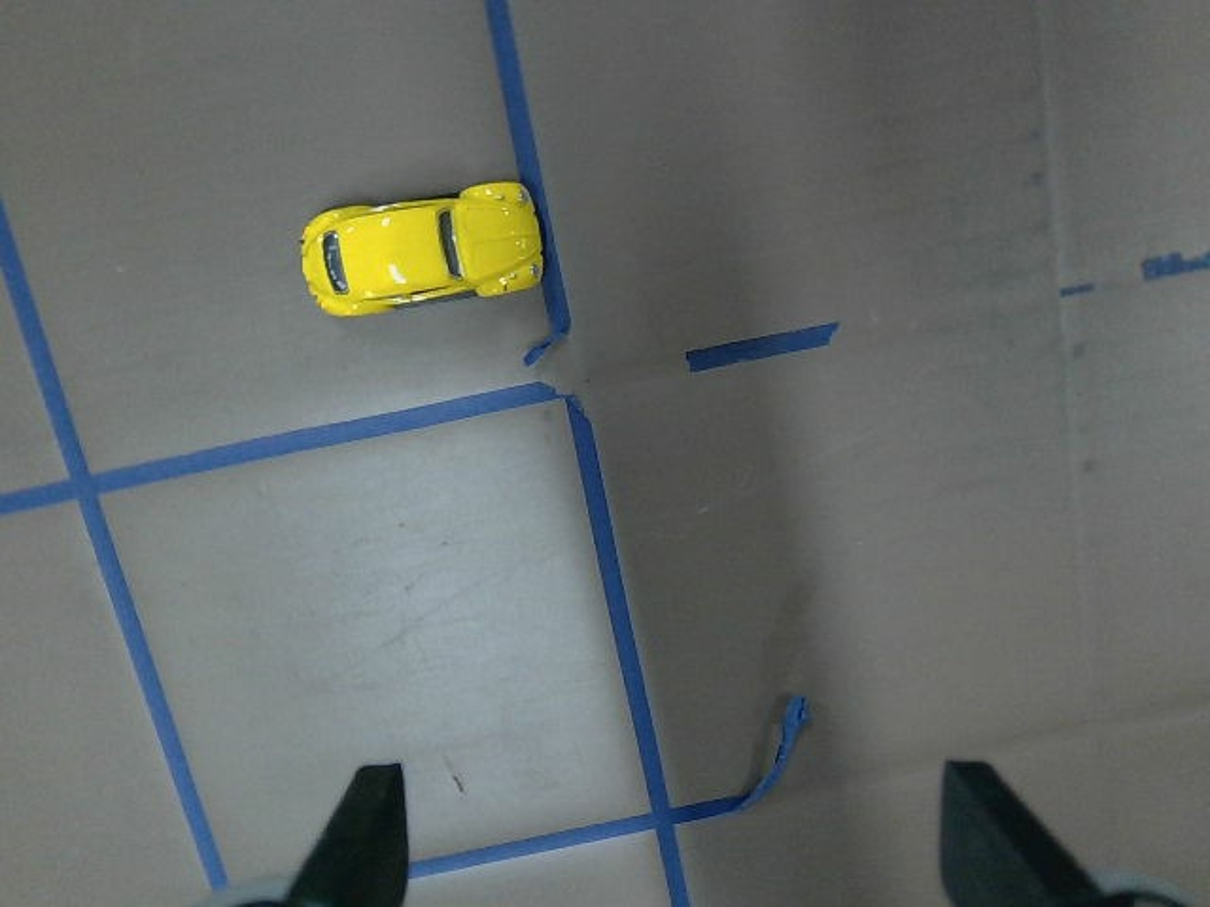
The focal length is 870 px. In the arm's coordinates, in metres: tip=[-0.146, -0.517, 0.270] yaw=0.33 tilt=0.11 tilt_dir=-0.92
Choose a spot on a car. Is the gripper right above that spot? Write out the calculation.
Car: at (375, 259)
Where the gripper would land: (614, 452)
Gap right in the picture ≈ -0.104 m
Gap up in the picture ≈ 0.095 m
Picture right, in the arm's axes = (cos(yaw), sin(yaw)) = (cos(0.33), sin(0.33)) = (0.946, 0.324)
Picture up, in the arm's axes = (-sin(yaw), cos(yaw)) = (-0.324, 0.946)
Move = gap right × picture right + gap up × picture up = -0.104 × (0.946, 0.324) + 0.095 × (-0.324, 0.946) = (-0.129, 0.056) m
New position = tip + move = (-0.146, -0.517) + (-0.129, 0.056) = (-0.275, -0.461) m
Length of the move = √((-0.129)² + 0.056²) = 0.141 m
Lined up (within 0.02 m)? 0.141 ≥ 0.02, so no
